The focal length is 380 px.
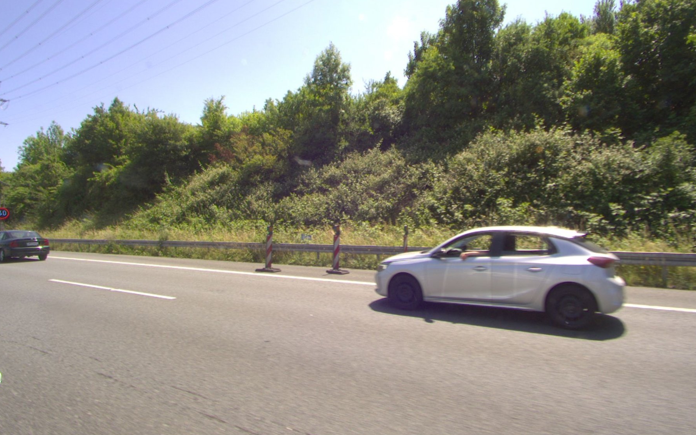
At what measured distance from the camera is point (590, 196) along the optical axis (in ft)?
45.1

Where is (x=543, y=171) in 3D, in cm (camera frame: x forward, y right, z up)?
(1550, 779, 175)

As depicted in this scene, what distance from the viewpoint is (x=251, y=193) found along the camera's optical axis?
2378cm

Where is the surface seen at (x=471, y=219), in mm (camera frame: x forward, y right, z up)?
(14805, 4756, -94)

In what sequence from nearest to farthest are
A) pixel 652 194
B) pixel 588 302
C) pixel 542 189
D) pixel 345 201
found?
pixel 588 302, pixel 652 194, pixel 542 189, pixel 345 201

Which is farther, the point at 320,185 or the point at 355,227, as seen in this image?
the point at 320,185

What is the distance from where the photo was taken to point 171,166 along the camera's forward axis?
32.8 metres

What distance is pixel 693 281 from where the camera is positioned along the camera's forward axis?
9448 millimetres

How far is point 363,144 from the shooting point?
25254 mm

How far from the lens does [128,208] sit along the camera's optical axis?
33.3m

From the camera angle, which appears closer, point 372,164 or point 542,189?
point 542,189

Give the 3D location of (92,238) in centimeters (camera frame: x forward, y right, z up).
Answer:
(2462, -1671, -134)

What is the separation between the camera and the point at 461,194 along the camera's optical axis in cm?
1600

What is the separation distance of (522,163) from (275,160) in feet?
48.2

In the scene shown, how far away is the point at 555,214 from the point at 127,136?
33.2 meters

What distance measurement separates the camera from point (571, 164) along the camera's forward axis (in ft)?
46.8

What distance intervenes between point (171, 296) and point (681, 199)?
49.0ft

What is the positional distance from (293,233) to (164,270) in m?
5.28

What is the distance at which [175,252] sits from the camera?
63.7 feet

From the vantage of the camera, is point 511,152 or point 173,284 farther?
point 511,152

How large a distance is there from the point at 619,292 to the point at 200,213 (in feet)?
77.9

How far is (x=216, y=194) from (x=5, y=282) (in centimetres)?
1524

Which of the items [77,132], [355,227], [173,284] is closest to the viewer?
[173,284]
